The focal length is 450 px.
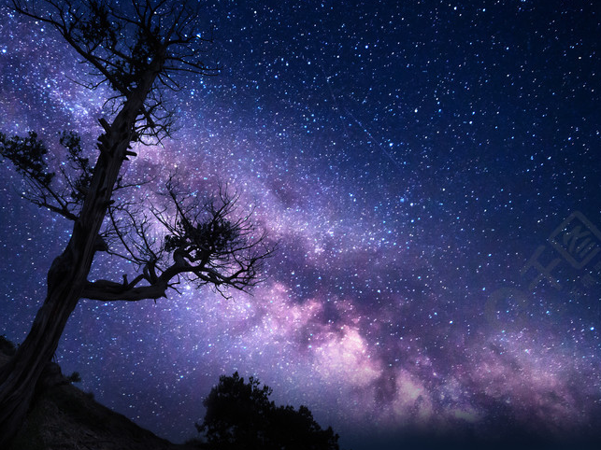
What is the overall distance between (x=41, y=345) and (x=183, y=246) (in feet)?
14.3

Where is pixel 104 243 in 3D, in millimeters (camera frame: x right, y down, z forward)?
(-4159, 374, 8993)

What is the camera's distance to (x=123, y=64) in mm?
10382

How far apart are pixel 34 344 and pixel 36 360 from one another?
30cm

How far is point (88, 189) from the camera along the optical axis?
9032 millimetres

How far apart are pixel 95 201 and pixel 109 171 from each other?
29.7 inches

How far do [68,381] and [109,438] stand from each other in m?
4.54

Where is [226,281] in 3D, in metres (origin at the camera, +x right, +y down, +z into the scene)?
(-2.03, 1.50, 11.81)

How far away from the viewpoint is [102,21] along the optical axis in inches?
395

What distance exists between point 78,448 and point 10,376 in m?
3.55

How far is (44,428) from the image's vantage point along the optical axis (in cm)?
983

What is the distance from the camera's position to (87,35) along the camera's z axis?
32.9 ft

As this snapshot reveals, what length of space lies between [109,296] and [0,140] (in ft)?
16.0

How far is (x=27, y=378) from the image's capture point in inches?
298

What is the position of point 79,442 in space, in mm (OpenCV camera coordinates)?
(-5504, 5399, 10617)

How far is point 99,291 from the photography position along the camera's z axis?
9.16 meters

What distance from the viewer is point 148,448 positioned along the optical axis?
45.1 feet

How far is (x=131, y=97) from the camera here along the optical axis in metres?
10.1
